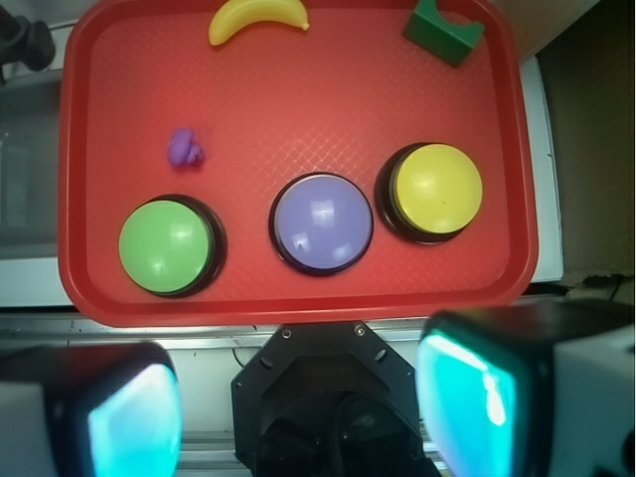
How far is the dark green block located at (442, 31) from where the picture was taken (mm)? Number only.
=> 266
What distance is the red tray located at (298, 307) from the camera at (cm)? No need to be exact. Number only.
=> 27
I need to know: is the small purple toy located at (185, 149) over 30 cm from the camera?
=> No
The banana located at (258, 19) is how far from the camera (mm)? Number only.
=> 276
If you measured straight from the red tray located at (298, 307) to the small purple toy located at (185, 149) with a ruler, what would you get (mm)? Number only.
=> 155
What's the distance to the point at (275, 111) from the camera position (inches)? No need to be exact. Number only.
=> 11
